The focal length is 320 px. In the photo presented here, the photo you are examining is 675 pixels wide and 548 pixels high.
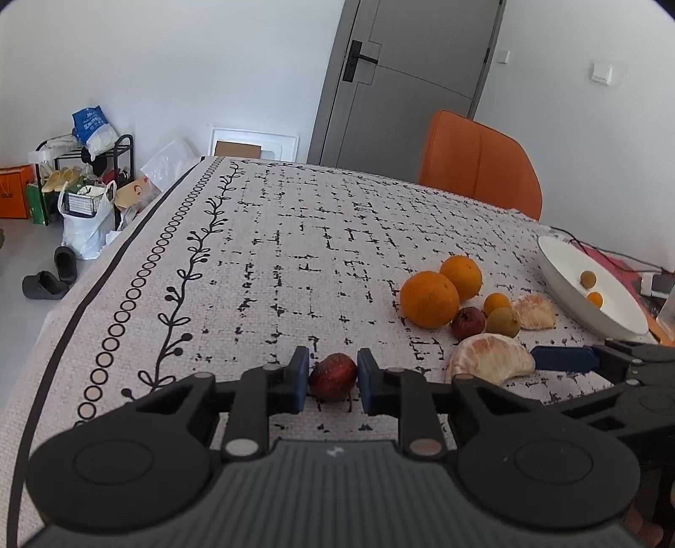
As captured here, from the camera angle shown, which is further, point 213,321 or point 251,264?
point 251,264

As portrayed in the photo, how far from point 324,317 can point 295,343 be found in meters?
0.031

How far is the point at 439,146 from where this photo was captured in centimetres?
68.7

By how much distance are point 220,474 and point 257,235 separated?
236mm

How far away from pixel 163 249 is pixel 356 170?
5.245 feet

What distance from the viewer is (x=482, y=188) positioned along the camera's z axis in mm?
827

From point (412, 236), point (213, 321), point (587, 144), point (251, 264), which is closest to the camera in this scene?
point (213, 321)

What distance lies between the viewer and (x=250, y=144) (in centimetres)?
149.0

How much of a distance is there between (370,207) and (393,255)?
4.49 inches

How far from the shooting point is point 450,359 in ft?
0.605

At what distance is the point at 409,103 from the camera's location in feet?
4.844

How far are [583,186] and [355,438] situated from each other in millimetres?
1269

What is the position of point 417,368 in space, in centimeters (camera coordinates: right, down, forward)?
(5.2, 5.5, 18.6)

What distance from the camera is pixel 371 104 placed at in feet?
4.811

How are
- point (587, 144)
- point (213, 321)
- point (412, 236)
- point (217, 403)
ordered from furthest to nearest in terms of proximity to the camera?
point (587, 144)
point (412, 236)
point (213, 321)
point (217, 403)

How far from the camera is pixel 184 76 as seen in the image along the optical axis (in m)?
1.224

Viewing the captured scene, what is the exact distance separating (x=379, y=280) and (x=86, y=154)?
5.798 ft

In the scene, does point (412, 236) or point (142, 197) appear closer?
point (412, 236)

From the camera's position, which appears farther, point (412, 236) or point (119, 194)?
point (119, 194)

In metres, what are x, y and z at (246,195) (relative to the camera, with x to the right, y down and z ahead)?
(-0.098, -0.095, 0.330)

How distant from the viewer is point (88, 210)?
1.104 m

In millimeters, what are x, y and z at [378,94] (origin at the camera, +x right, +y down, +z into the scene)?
(232, -984, 1437)

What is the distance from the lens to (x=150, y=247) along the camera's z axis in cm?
21.6
